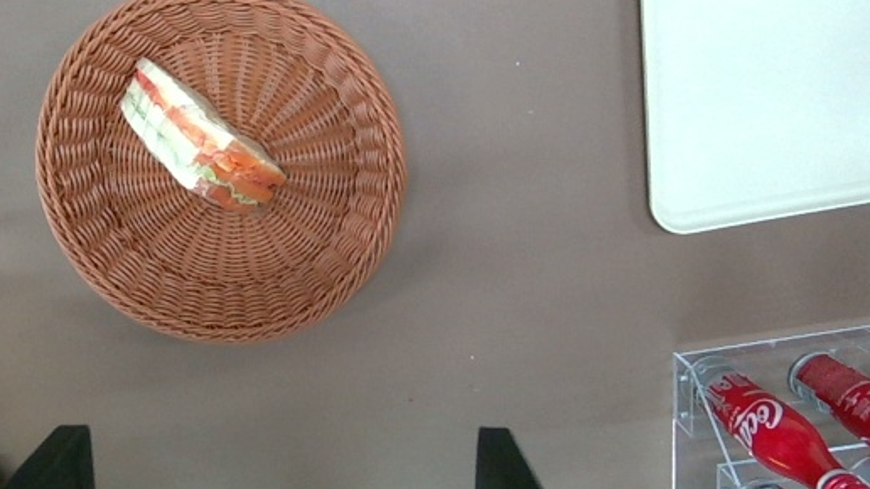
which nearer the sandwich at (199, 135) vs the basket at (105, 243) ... The sandwich.
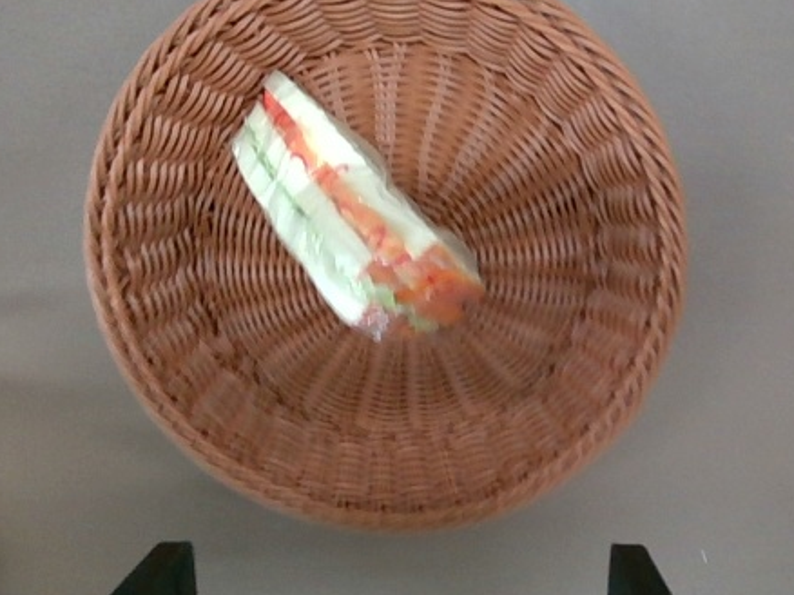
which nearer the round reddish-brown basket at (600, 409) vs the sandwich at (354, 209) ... The sandwich.
